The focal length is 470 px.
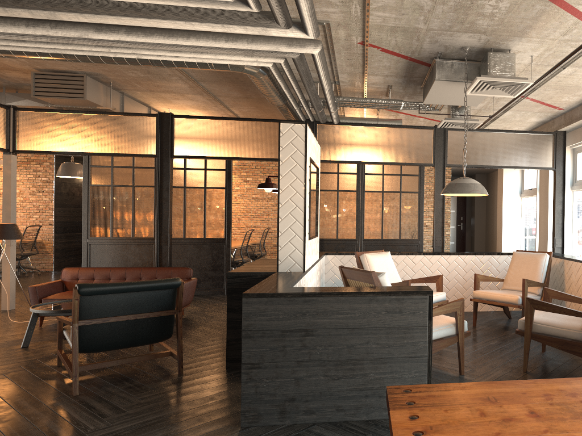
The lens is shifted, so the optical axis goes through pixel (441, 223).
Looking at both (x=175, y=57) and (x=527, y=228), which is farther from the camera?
(x=527, y=228)

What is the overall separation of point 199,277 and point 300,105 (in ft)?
11.2

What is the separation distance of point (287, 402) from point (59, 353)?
2.43m

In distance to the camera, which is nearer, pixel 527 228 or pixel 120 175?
pixel 120 175

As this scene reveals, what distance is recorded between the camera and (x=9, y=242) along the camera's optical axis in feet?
20.8

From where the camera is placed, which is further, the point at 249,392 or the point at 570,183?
the point at 570,183

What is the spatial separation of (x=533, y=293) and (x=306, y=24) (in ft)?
12.8

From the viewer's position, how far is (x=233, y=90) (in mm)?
6753

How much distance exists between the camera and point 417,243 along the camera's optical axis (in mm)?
8326

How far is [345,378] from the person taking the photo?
9.83 feet

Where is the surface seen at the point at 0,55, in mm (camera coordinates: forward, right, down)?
(4362, -4071, -1546)

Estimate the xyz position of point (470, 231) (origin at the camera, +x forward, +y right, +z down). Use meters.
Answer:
(14.97, 0.93, 0.29)

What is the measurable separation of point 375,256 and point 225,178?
3.75m

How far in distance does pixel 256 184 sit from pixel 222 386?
8.61 m

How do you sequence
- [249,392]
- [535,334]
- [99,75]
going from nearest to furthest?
[249,392] → [535,334] → [99,75]

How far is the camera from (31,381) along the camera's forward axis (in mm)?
3654

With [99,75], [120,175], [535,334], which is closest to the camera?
[535,334]

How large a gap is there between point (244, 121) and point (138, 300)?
381 centimetres

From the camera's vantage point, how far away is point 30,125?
6.41m

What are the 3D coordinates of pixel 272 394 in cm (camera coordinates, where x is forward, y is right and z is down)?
(292, -104, 106)

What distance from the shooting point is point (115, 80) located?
20.7ft

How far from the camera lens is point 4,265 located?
633cm

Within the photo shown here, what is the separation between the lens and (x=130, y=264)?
7.59 metres
